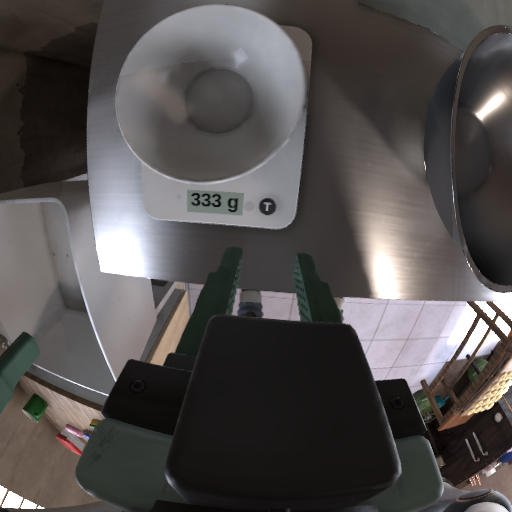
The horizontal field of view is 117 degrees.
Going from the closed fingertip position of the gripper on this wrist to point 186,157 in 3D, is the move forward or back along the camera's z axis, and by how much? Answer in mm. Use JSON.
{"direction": "forward", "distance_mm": 36}

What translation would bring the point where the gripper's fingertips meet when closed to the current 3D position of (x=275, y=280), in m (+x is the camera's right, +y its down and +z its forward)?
(0.016, 0.027, 0.141)

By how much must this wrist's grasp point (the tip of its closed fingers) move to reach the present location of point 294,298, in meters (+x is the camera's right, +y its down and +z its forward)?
(0.209, 0.236, 1.225)

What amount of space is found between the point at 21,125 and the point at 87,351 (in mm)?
879

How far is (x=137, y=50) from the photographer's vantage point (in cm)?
13.8

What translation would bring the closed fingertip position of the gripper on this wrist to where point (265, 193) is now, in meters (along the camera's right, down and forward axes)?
(0.001, -0.067, 0.080)

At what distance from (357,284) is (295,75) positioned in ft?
0.83

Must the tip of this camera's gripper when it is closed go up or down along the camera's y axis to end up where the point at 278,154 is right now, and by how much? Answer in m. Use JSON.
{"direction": "up", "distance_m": 0.103}

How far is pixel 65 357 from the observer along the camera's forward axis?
0.63 metres

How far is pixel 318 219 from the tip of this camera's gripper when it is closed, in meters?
0.13

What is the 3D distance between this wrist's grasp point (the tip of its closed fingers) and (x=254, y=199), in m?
0.10

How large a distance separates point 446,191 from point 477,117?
0.633 ft

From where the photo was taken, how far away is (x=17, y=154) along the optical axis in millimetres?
582

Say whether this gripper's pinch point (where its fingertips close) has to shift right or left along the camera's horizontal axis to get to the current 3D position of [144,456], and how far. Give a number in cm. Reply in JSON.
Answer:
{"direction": "left", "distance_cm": 3.1}

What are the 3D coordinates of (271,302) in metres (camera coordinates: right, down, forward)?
(0.088, 0.264, 1.412)

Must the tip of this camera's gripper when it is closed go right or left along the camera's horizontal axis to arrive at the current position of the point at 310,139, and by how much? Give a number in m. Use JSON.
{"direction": "right", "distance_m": 0.049}

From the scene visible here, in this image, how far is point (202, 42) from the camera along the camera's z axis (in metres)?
0.16

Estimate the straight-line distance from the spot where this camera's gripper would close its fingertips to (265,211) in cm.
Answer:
9.8

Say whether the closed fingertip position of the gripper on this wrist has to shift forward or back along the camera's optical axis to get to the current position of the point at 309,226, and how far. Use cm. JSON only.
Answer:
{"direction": "forward", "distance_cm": 11.1}

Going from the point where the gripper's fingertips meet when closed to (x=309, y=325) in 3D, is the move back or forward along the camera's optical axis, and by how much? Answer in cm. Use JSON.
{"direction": "back", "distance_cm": 12.0}
